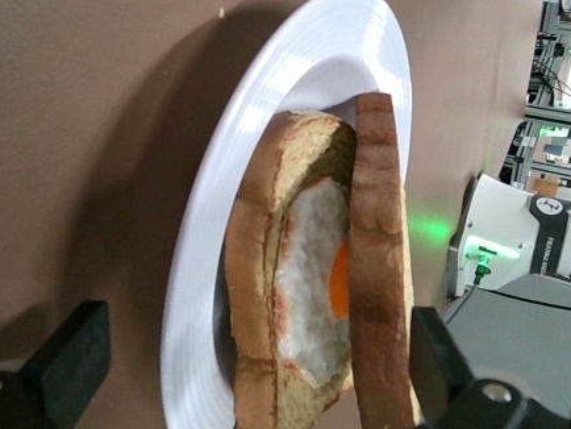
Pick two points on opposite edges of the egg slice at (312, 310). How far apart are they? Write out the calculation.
True span ≈ 8.4 cm
Opposite edges: (311, 186), (313, 386)
Apparent span = √((313 - 311)² + (386 - 186)²) = 200 px
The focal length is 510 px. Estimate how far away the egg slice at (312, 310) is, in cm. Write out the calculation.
Distance from the camera = focal length × true span / apparent span = 510 × 8.4 / 200 = 21.4 cm
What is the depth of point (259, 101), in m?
0.173
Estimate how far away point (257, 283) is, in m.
0.186
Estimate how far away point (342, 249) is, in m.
0.213
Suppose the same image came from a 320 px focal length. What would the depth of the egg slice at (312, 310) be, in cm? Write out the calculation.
Distance from the camera = focal length × true span / apparent span = 320 × 8.4 / 200 = 13.4 cm
